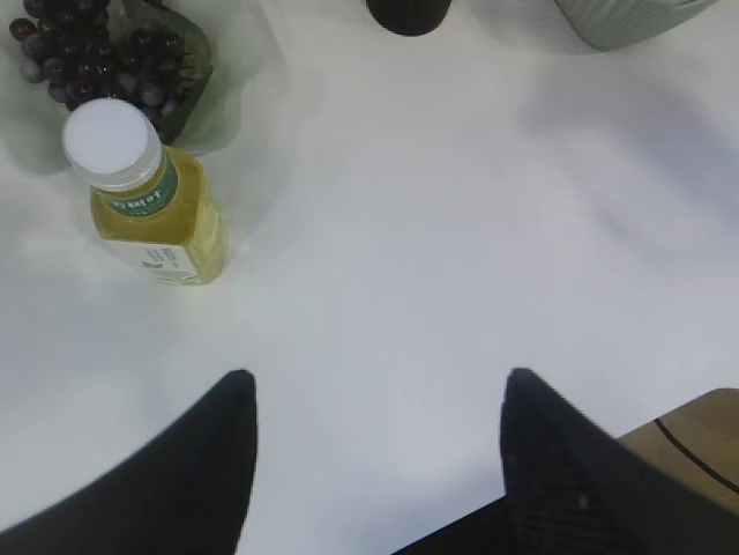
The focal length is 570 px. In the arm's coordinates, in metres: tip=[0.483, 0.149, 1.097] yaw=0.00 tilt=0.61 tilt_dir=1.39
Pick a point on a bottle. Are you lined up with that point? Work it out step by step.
Bottle: pixel (155, 211)
Where the gripper would land if lowered straight down: (318, 396)
Offset right in the picture ≈ -0.098 m
Offset up in the picture ≈ 0.099 m
Picture right, in the arm's axes = (cos(yaw), sin(yaw)) = (cos(0.00), sin(0.00)) = (1.000, 0.000)
Picture up, in the arm's axes = (-sin(yaw), cos(yaw)) = (0.000, 1.000)
Move = offset right × picture right + offset up × picture up = -0.098 × (1.000, 0.000) + 0.099 × (0.000, 1.000) = (-0.098, 0.099) m
New position = tip + move = (0.483, 0.149) + (-0.098, 0.099) = (0.385, 0.248) m
Distance to move = √((-0.098)² + 0.099²) = 0.139 m
Lined up (within 0.02 m)? 0.139 ≥ 0.02, so no
